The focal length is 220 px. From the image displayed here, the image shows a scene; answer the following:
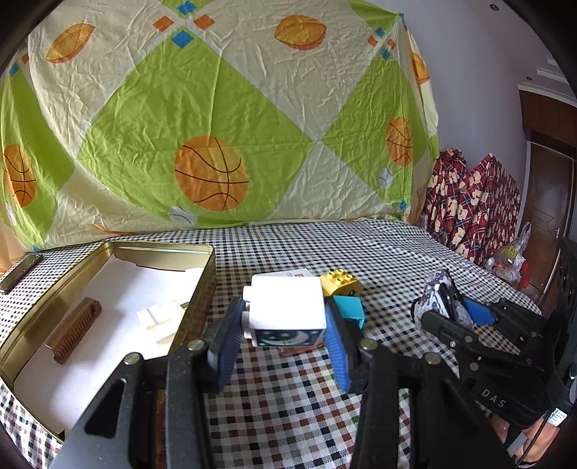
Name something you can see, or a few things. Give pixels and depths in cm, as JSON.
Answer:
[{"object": "yellow studded brick", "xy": [341, 281], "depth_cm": 24.8}, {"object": "turquoise block", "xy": [349, 307], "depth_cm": 21.9}, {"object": "checked tablecloth", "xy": [289, 404], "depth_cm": 14.4}, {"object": "open gold tin", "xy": [202, 285], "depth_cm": 21.9}]

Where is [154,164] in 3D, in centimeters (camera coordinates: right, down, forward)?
(-24.6, -15.8, 35.3)

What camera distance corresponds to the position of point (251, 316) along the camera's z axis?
0.340ft

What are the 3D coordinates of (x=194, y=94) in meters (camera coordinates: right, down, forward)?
(-0.168, -0.291, 0.324)

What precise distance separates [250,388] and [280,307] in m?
0.104

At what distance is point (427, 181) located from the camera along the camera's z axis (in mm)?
693

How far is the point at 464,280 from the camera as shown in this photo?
332 mm

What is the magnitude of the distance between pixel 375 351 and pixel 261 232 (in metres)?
0.434

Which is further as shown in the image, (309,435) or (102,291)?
(102,291)

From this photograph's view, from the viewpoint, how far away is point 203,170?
39.8 centimetres

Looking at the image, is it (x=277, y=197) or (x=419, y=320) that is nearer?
(x=419, y=320)

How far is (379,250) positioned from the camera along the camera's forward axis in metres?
0.440

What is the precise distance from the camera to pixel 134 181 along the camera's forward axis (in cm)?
35.4

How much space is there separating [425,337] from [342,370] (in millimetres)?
214

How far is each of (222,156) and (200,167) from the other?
0.048m

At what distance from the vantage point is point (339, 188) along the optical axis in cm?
53.5

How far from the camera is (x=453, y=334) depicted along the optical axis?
11.4 cm

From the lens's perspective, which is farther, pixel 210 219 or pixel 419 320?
pixel 210 219
